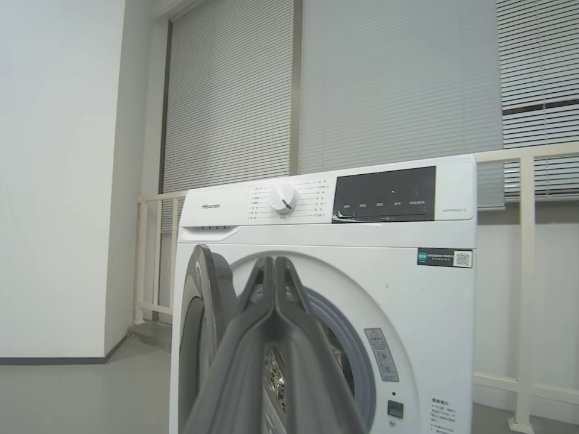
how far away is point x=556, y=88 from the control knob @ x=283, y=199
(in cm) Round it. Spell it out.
One hundred one centimetres
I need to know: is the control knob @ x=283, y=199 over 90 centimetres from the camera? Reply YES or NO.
NO
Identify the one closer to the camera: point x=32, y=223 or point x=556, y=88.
Point x=556, y=88
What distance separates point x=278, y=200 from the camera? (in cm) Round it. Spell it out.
Fifty-three centimetres
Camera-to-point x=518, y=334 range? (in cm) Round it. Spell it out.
One hundred one centimetres
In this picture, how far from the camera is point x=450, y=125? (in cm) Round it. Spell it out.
One hundred nine centimetres
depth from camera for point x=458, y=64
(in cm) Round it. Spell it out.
One hundred nine centimetres
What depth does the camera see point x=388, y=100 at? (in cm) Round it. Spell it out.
One hundred twenty centimetres
